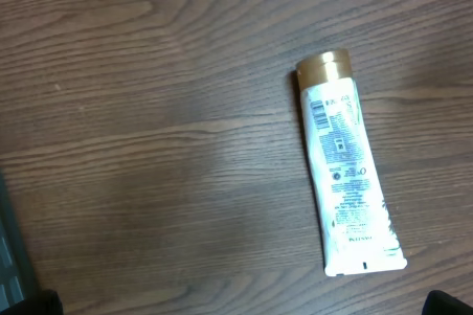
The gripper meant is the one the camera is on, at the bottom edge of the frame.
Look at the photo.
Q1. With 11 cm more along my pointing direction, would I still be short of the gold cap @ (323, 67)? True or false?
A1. true

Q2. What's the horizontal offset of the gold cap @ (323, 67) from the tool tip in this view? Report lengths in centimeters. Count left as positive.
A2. -7.6

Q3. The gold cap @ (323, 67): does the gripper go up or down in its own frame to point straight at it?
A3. up

